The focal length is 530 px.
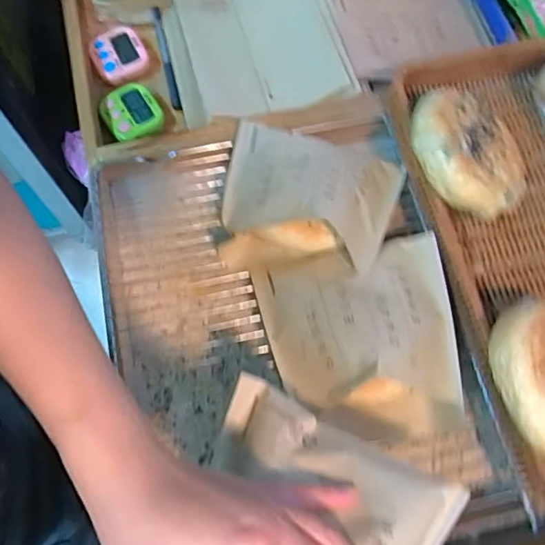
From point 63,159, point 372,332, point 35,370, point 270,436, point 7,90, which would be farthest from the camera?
point 63,159

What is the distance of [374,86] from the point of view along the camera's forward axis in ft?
1.86

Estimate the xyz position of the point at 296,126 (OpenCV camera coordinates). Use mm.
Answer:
(25, -148, 540)

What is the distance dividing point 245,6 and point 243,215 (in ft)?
1.03

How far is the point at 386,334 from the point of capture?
0.39 metres

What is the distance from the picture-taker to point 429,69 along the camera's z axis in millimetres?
512

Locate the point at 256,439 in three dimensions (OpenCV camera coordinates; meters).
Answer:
(-0.010, 0.107, 0.341)

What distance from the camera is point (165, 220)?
533mm

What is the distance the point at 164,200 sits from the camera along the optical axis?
533mm

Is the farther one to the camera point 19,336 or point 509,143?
point 509,143

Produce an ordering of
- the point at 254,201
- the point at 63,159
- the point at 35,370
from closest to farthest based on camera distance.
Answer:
the point at 35,370
the point at 254,201
the point at 63,159

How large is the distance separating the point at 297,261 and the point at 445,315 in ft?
0.43

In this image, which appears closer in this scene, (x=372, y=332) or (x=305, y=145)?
(x=372, y=332)

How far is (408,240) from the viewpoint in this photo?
0.48 m

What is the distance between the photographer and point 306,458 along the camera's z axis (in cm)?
33.6

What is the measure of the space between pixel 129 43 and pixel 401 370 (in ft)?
1.60

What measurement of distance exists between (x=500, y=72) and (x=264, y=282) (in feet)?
1.05

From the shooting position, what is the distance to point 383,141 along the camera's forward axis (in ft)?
1.77

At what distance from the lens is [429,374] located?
404 mm

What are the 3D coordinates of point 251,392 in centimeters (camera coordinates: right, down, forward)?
(-1.4, 8.1, 36.2)

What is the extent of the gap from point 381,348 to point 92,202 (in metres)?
0.90

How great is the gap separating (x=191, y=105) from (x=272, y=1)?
0.498 feet

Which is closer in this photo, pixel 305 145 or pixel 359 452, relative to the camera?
pixel 359 452
